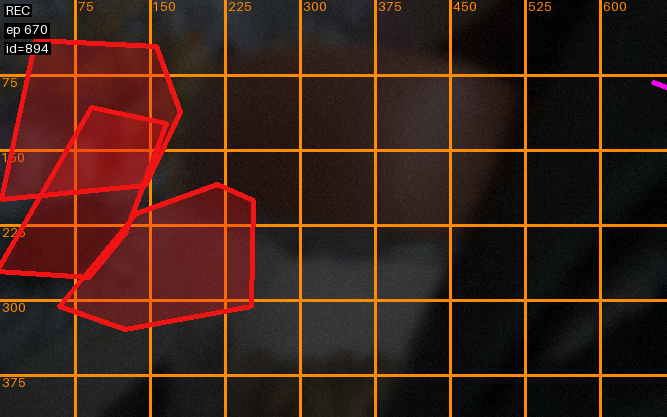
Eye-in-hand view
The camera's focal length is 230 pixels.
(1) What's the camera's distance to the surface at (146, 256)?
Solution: Approx. 17.6 inches
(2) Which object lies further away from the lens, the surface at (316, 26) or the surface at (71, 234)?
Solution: The surface at (316, 26)
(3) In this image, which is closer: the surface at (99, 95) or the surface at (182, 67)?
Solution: The surface at (99, 95)
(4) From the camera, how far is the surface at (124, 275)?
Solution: Approx. 16.5 inches
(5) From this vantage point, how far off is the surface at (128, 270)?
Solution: Approx. 16.6 inches
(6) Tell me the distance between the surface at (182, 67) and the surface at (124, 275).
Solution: Approx. 14.3 inches
